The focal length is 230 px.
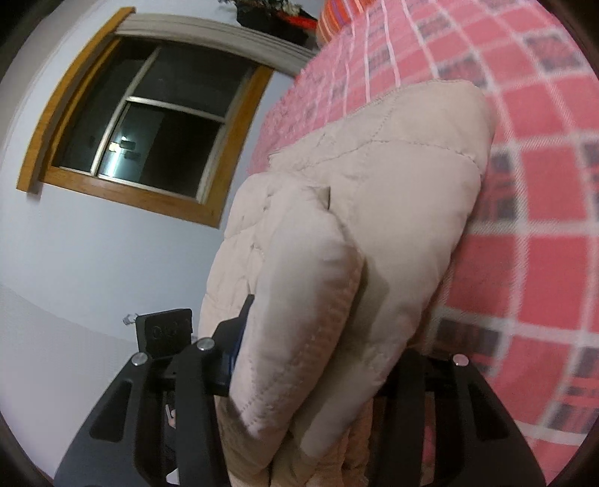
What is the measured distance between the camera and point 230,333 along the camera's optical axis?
8.9 cm

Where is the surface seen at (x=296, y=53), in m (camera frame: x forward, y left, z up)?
(1.458, 0.047, 1.708)

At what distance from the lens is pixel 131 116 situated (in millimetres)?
1271

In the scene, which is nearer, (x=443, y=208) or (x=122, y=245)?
(x=443, y=208)

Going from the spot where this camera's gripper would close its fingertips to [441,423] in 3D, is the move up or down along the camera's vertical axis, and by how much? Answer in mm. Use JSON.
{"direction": "down", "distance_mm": 28}

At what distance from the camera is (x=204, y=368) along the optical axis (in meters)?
0.07

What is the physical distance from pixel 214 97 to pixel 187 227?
1.10 m

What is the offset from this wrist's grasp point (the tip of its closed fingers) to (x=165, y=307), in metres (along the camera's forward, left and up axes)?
(1.250, 0.962, -0.371)

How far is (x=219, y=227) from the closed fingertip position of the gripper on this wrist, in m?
1.58

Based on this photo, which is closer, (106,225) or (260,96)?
(106,225)

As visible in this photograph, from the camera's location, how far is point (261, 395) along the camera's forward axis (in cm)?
6.3

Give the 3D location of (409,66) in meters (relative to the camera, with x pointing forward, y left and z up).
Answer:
(0.167, -0.115, 0.195)

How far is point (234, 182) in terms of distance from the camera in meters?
1.59

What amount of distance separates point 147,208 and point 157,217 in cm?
10.8

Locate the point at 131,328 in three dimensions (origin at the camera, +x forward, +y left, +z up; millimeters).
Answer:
(1231, 1208, -562)

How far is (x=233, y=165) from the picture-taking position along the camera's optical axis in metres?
1.59

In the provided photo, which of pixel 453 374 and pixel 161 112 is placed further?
pixel 161 112

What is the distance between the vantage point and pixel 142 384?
0.05m

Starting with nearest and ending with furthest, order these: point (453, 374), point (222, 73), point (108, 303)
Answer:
point (453, 374), point (108, 303), point (222, 73)

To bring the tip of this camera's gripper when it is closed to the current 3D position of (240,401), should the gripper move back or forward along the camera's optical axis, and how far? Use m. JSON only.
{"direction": "back", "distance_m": 0.064}

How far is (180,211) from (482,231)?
1686 millimetres

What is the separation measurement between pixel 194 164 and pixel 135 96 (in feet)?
3.04

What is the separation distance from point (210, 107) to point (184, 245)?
1.13m

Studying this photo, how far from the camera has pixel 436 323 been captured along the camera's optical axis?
0.12 m

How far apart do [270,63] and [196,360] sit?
7.095 feet

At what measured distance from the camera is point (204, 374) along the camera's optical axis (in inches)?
2.65

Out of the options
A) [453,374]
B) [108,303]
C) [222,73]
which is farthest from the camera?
[222,73]
